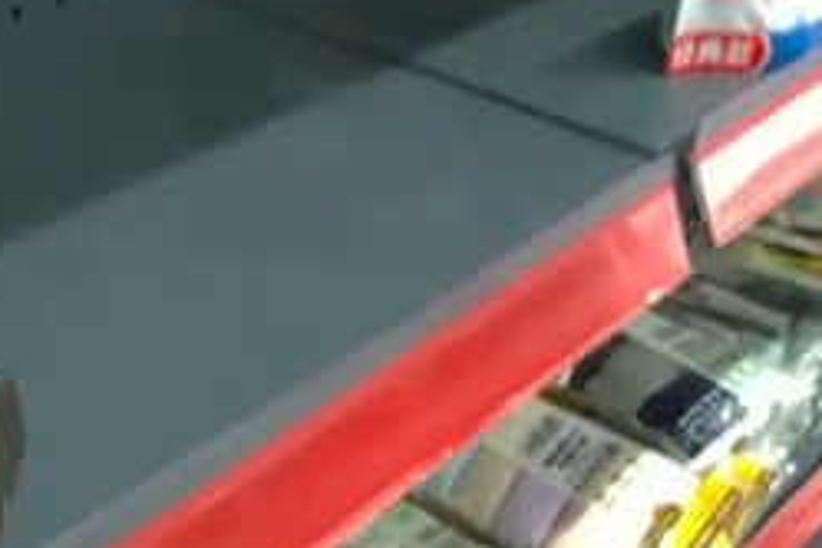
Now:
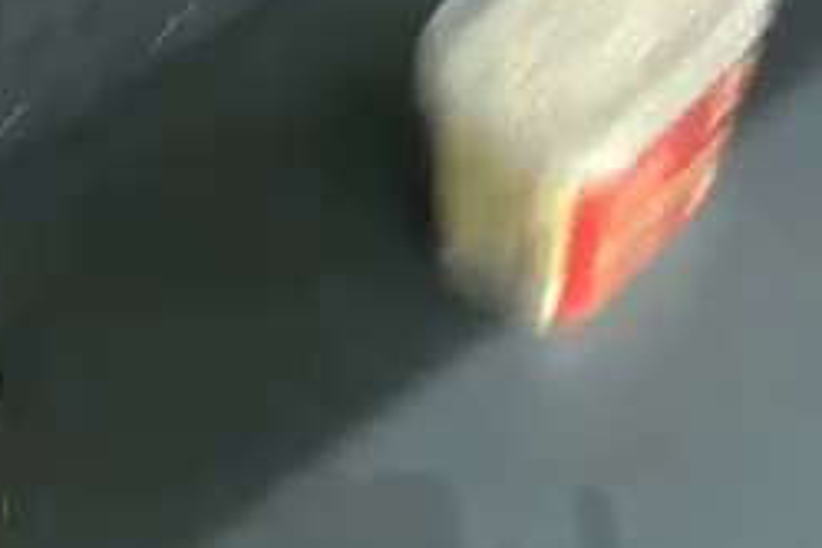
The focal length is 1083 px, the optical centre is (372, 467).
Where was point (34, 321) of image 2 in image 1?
out of view
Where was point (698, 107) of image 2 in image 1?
out of view
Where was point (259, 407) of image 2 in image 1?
out of view
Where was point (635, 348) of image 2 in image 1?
out of view
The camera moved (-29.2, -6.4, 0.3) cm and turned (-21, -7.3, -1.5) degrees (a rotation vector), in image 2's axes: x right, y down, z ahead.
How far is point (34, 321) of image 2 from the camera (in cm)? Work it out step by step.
In image 1: out of view, so can't triangulate
Depth ≈ 34.2 cm
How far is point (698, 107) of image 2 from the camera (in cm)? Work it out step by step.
In image 1: out of view, so can't triangulate
Depth ≈ 26.4 cm
